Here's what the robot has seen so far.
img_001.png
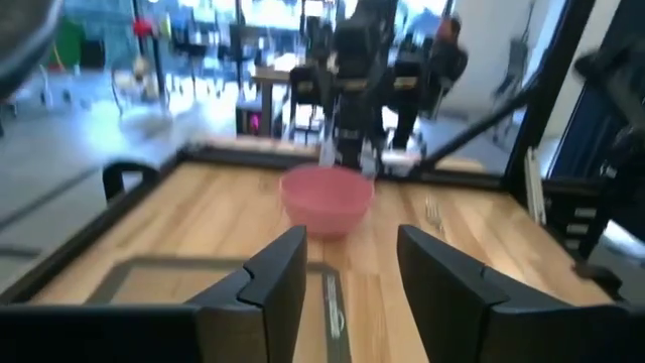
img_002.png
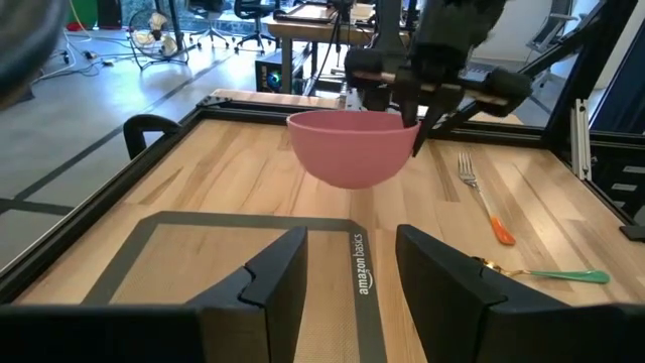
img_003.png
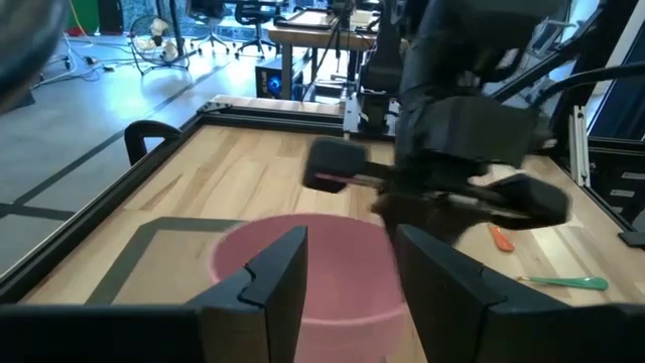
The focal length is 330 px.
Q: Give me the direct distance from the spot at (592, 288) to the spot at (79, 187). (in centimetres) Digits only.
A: 238.9
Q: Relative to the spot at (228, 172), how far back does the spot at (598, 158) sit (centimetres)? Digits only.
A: 9.3
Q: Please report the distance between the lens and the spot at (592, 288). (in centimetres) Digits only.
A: 38.0
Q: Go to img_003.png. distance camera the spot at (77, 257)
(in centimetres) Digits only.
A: 37.8
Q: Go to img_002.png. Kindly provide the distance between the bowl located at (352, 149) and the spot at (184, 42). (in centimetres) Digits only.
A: 460.5
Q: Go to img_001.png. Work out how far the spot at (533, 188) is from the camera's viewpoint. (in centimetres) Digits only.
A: 64.7
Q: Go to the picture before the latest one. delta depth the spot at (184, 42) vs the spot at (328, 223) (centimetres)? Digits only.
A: 371.3
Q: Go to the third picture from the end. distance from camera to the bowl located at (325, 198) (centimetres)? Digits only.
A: 57.6
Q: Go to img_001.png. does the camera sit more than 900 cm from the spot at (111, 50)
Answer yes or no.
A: No
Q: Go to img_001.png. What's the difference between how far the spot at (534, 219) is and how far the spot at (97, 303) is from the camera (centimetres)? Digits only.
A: 25.9
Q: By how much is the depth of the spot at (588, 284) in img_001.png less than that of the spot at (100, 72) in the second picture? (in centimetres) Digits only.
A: 313.6
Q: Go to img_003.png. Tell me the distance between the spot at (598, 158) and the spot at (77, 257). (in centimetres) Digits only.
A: 88.6
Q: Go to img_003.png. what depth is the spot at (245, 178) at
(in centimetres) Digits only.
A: 53.7
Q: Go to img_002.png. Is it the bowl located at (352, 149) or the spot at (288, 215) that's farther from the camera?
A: spot at (288, 215)
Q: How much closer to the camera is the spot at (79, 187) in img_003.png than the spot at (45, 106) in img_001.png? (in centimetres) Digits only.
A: 168.0
